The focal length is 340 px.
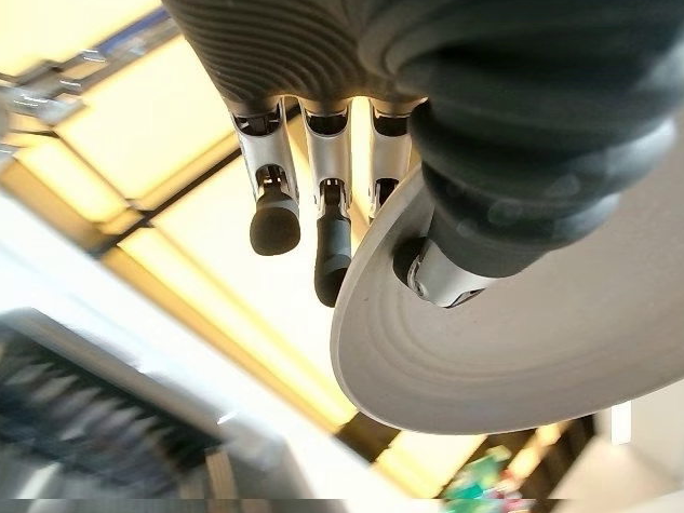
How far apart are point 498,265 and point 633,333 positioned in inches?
7.12

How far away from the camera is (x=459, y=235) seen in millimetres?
73

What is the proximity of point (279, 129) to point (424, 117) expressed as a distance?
80 millimetres

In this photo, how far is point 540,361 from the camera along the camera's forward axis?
0.199 metres

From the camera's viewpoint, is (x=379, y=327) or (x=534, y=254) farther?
(x=379, y=327)

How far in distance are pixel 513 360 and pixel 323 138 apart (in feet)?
0.540

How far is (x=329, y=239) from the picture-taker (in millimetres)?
146

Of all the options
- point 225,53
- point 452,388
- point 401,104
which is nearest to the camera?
point 225,53

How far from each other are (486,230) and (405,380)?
135 mm

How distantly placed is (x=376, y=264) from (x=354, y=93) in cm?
5.4

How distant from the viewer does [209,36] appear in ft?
0.234

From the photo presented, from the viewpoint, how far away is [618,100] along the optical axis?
0.043 meters

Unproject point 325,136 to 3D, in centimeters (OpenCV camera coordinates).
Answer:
(-0.7, -4.9, 14.2)

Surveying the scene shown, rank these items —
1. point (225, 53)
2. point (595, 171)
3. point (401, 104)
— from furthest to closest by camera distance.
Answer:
point (401, 104) > point (225, 53) > point (595, 171)

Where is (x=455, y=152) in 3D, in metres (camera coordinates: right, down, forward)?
(0.019, -0.017, 0.057)

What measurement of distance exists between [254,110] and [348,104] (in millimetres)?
44

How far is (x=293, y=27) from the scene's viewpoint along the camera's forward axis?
0.065 metres

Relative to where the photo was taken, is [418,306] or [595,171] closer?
[595,171]

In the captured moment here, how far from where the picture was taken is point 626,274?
168mm

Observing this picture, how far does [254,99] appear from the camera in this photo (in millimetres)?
97

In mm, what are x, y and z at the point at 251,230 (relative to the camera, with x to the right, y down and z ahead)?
(-35, -10, 133)

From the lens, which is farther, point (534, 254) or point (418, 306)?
point (418, 306)

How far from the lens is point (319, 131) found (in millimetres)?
141
